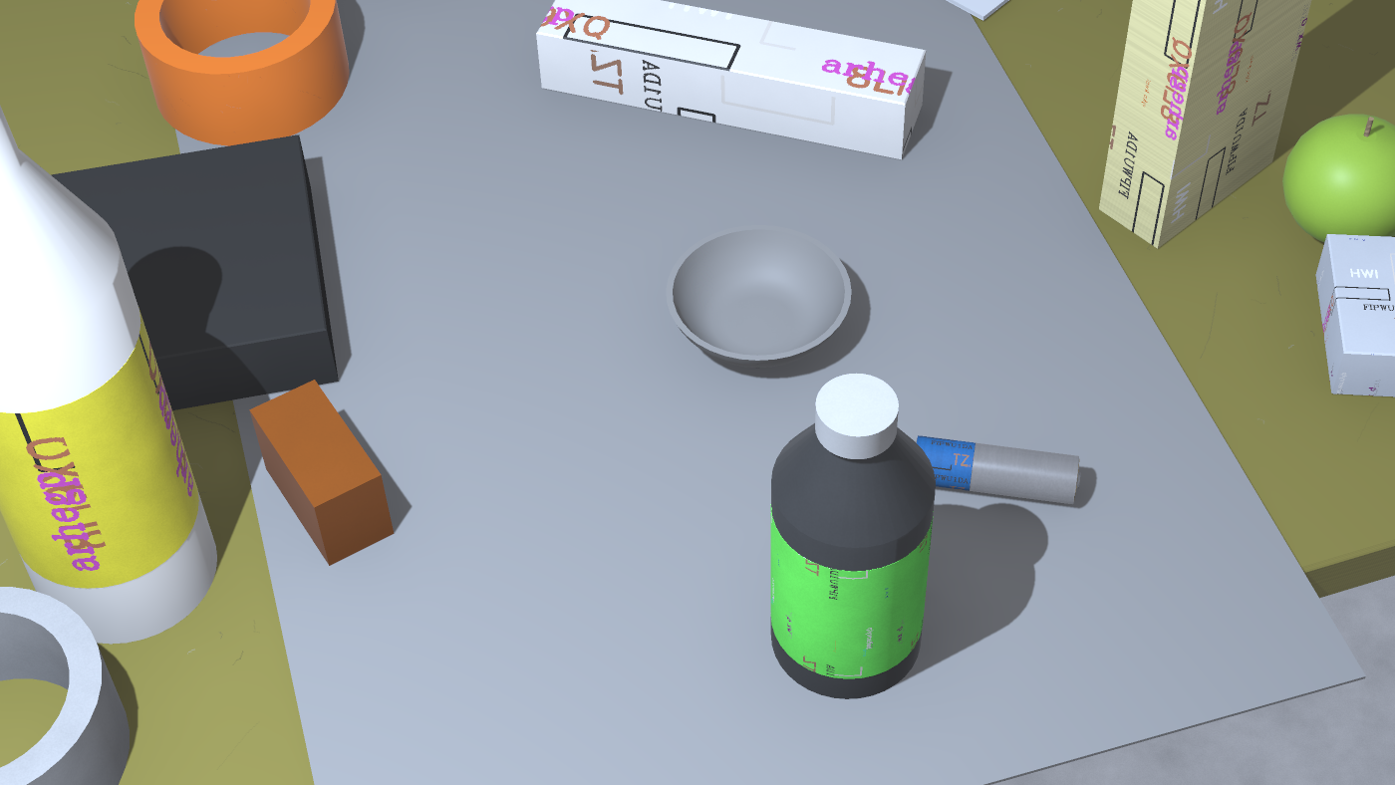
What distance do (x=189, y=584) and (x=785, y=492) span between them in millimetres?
266

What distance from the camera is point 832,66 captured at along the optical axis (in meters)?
1.07

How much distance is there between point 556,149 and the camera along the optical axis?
3.583 feet

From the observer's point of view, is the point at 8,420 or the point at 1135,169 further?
the point at 1135,169

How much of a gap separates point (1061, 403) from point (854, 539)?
212 mm

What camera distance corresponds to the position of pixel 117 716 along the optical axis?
2.813 feet

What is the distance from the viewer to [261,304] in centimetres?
97.8

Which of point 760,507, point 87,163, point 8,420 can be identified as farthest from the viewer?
point 87,163

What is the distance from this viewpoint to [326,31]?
1086 mm

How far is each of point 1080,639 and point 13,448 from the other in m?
0.43

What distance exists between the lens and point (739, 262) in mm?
1022

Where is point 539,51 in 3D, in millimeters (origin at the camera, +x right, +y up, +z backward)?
(-80, 173, -1102)

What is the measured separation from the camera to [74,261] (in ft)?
2.52

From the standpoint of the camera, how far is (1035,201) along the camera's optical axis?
106.0 cm

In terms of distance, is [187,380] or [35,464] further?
[187,380]

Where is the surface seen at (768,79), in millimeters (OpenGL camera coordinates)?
(35, 154, -1068)

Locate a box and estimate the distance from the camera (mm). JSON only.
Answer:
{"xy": [735, 71], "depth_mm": 1071}

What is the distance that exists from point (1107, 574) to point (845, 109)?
0.28m
